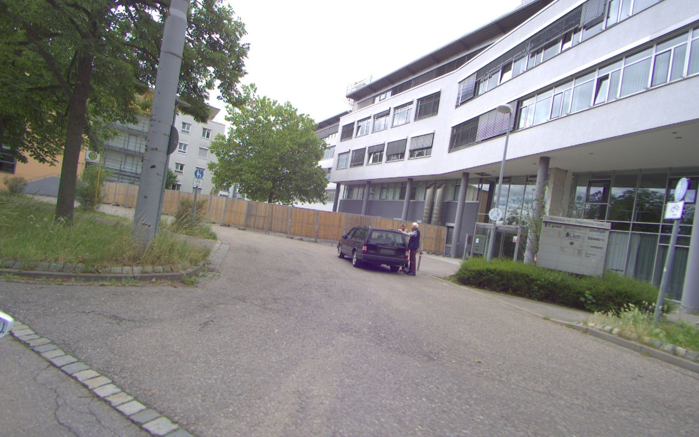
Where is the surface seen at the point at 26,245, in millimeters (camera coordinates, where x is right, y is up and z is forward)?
(-5857, -305, 6479)

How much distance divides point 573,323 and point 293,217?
66.9 feet

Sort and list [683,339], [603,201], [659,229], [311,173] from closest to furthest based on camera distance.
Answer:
[683,339] < [659,229] < [603,201] < [311,173]

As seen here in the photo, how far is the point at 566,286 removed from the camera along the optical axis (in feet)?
33.7

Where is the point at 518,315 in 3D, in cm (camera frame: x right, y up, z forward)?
(359, -181, 771)

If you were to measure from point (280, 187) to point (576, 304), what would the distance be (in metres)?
30.8

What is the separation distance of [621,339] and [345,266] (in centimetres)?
812

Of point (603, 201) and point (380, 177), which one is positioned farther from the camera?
point (380, 177)

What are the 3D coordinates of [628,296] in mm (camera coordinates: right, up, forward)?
(7430, -1759, 9632)

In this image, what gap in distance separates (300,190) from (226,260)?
27.4 meters

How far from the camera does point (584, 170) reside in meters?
21.2

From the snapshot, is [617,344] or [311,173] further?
[311,173]

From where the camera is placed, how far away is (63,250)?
6413 mm

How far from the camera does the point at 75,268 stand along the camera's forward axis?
6095 millimetres

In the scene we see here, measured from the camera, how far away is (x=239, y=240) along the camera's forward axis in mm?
17493

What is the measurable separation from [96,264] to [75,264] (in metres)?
0.29

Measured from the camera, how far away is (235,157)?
39.2 meters

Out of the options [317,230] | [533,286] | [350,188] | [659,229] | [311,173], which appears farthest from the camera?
[350,188]

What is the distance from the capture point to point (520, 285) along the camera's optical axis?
10.9 m

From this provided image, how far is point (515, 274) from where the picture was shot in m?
10.9

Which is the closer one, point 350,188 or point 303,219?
point 303,219

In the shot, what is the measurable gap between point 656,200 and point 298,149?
29.5 meters

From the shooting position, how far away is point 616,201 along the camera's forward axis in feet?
77.0
